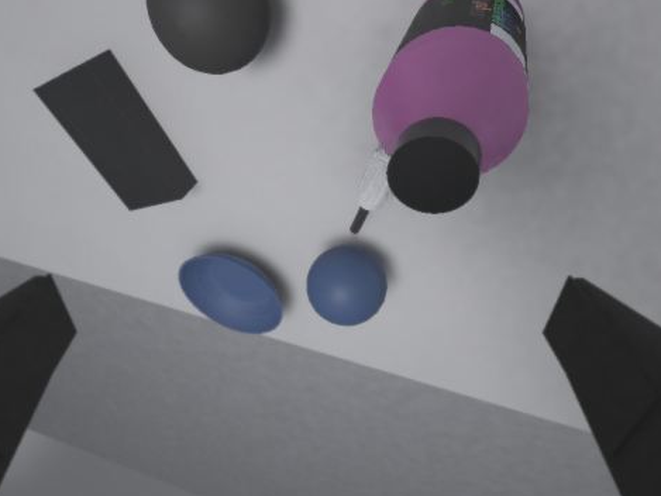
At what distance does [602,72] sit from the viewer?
0.235m

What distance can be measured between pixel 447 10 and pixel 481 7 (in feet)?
0.045

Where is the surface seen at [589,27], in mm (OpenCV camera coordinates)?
(131, -111, 223)

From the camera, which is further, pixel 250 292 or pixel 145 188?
pixel 250 292

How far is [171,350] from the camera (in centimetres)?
219.4

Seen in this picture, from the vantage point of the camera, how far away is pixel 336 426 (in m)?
2.209

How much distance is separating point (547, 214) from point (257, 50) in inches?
8.52

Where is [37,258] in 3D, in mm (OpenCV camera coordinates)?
(-383, 14, 557)

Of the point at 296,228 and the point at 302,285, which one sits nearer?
the point at 296,228

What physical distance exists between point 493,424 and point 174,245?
66.92 inches

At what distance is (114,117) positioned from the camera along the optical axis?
12.56 inches

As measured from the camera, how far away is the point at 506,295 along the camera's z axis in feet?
1.183

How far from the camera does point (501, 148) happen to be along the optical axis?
6.40 inches

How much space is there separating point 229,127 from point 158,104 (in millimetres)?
60

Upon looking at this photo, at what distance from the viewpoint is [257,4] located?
22.2 cm

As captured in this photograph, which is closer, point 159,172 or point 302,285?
point 159,172

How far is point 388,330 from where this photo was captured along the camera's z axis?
1.440ft
